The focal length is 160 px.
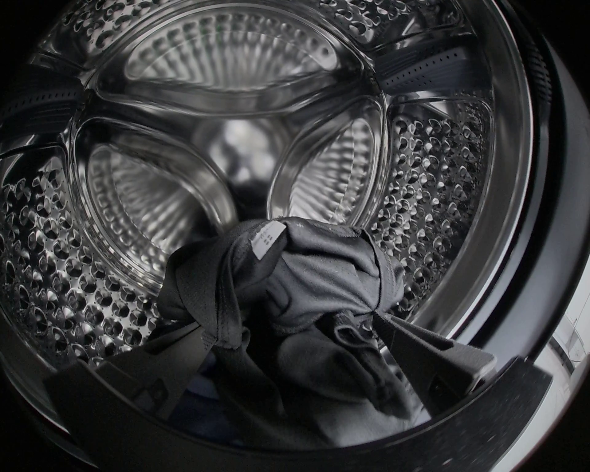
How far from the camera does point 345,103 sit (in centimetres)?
18.2

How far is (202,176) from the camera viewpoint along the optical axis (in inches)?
6.03

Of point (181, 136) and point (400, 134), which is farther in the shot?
point (400, 134)

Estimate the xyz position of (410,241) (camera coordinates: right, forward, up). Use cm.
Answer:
(19.1, 23.0, -1.1)

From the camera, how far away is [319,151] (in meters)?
0.200

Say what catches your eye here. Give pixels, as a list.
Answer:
- dark garment (308, 283)

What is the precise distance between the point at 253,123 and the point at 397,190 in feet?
0.808

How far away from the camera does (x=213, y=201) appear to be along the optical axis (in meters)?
0.164

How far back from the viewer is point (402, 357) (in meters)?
0.061

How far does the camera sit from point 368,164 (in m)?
0.278

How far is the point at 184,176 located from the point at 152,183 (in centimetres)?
4.2

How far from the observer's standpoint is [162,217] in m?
0.152

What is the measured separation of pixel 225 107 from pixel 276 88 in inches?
2.49

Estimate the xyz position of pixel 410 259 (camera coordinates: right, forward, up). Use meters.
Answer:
(0.190, 0.228, -0.040)

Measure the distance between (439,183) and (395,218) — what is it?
3.79 inches

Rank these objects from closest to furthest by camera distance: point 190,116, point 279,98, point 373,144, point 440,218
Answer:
point 190,116 < point 279,98 < point 440,218 < point 373,144

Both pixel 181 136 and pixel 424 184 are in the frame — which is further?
pixel 424 184

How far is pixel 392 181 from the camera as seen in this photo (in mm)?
250
